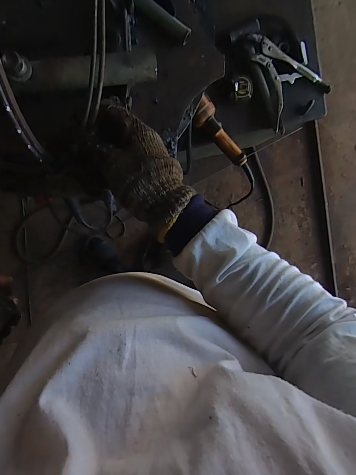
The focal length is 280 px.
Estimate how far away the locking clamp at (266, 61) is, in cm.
66.2
